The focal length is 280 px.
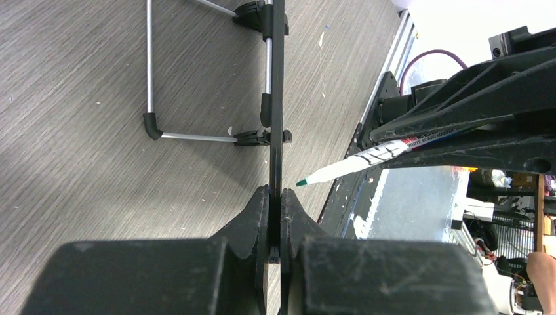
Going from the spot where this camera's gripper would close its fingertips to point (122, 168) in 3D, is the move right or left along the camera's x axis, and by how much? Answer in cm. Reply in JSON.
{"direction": "left", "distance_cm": 13.4}

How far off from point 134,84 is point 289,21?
24.1 cm

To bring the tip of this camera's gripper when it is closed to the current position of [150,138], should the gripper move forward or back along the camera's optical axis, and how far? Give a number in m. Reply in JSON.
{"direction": "forward", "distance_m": 0.115}

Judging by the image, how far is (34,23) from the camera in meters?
0.211

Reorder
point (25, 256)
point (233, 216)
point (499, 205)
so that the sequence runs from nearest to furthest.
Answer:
point (25, 256) → point (233, 216) → point (499, 205)

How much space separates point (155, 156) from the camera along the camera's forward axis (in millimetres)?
267

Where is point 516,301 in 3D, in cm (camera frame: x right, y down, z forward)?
(76.0, 45.1, 89.1)

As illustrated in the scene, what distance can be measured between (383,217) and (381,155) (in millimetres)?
417

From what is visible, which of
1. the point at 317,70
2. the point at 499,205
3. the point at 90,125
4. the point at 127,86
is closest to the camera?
the point at 90,125

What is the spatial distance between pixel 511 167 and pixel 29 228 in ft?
1.010

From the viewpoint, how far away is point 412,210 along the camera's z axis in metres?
0.634

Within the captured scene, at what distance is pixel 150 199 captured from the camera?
262 mm

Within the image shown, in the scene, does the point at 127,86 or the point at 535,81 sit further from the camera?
the point at 127,86

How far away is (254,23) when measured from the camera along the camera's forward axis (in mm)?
344

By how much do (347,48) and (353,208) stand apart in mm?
278

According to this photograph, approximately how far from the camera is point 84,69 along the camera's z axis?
0.232m

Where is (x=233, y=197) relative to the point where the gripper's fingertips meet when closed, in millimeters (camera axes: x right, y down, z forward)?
(-48, 25, 174)

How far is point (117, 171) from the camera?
24.4 centimetres

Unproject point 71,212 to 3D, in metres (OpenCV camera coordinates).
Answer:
(-0.163, 0.042, 0.221)

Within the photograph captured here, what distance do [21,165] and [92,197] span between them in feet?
0.166

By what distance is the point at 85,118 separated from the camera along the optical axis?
230mm

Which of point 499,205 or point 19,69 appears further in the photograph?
point 499,205

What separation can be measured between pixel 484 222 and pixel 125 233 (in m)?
4.493

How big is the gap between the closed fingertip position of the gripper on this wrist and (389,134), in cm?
8.1

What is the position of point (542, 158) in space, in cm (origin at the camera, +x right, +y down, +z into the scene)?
(12.4, 0.0, 13.1)

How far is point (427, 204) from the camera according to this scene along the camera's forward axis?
27.27 inches

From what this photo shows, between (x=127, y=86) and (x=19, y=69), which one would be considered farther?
(x=127, y=86)
